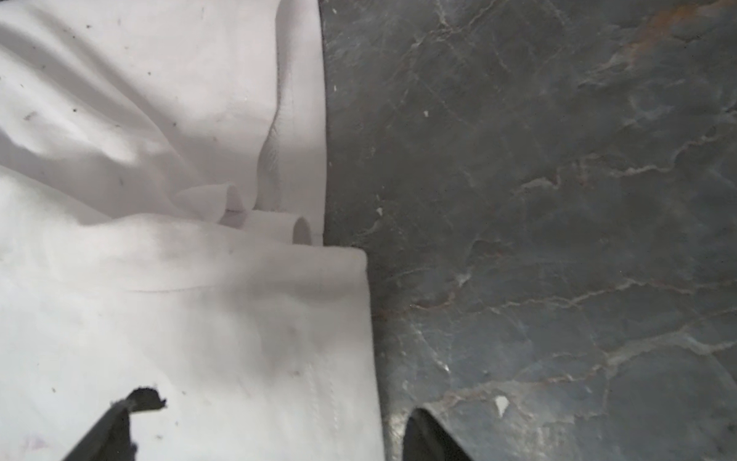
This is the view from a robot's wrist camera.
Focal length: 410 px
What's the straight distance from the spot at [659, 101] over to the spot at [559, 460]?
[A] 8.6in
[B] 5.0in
[B] 5.0in
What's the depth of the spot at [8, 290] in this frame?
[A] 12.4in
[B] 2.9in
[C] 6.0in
[C] 6.0in
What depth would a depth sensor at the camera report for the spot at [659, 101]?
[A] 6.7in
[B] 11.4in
[A] 6.7in
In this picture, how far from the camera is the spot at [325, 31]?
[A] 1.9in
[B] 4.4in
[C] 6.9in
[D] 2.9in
[C] 6.9in
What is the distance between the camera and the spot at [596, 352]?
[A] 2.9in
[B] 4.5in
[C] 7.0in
[C] 7.0in
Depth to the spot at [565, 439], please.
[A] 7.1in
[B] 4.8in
[A] 7.1in
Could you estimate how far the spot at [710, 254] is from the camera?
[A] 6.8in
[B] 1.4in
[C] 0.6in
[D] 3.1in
[A] 6.8in
